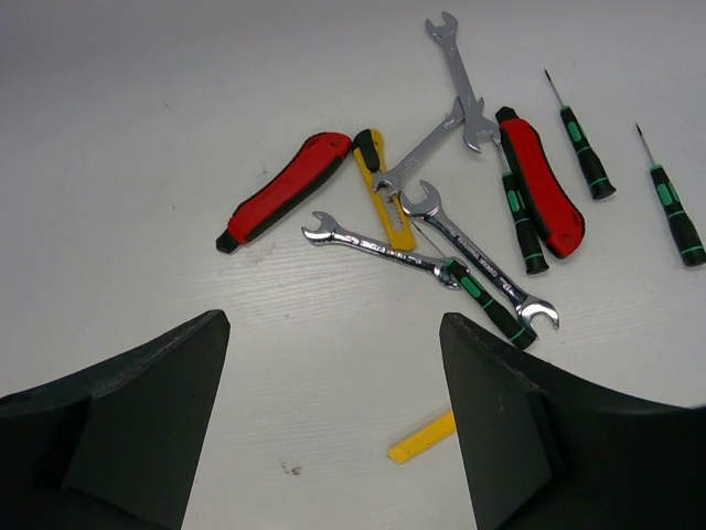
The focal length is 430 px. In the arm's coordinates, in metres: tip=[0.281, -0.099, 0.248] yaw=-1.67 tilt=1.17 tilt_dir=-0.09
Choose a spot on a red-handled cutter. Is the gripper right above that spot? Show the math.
Red-handled cutter: at (541, 200)
Where the gripper would land: (351, 369)
Gap right in the picture: about 0.170 m
Gap up in the picture: about 0.145 m
Picture right, in the arm's axes = (cos(yaw), sin(yaw)) = (cos(-1.67), sin(-1.67)) = (-0.099, -0.995)
Picture up, in the arm's axes = (-sin(yaw), cos(yaw)) = (0.995, -0.099)
Move = gap right * picture right + gap up * picture up = 0.170 * (-0.099, -0.995) + 0.145 * (0.995, -0.099) = (0.127, -0.184) m
Goal = tip + move = (0.281, -0.099) + (0.127, -0.184) = (0.408, -0.283) m
Distance to move = sqrt(0.127^2 + (-0.184)^2) = 0.224 m
Lined up (within 0.02 m)? 0.224 >= 0.02, so no
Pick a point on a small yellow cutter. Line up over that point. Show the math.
Small yellow cutter: at (424, 440)
Where the gripper would land: (351, 369)
Gap right in the picture: about 0.060 m
Gap up in the picture: about -0.056 m
Picture right, in the arm's axes = (cos(yaw), sin(yaw)) = (cos(-1.67), sin(-1.67)) = (-0.099, -0.995)
Picture up, in the arm's axes = (-sin(yaw), cos(yaw)) = (0.995, -0.099)
Move = gap right * picture right + gap up * picture up = 0.060 * (-0.099, -0.995) + (-0.056) * (0.995, -0.099) = (-0.062, -0.054) m
Goal = tip + move = (0.281, -0.099) + (-0.062, -0.054) = (0.219, -0.153) m
Distance to move = sqrt((-0.062)^2 + (-0.054)^2) = 0.082 m
Lined up already (within 0.02 m)? 0.082 >= 0.02, so no
